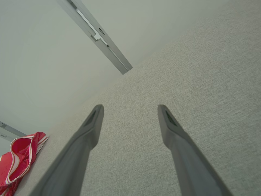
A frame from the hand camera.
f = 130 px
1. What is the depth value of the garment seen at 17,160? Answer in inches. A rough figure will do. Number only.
16
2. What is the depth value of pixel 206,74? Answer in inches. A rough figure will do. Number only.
9
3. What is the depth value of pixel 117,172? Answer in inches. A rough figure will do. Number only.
8
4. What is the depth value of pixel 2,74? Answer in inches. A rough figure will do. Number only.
28
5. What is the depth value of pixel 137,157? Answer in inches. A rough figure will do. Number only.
8
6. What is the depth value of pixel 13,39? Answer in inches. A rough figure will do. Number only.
24
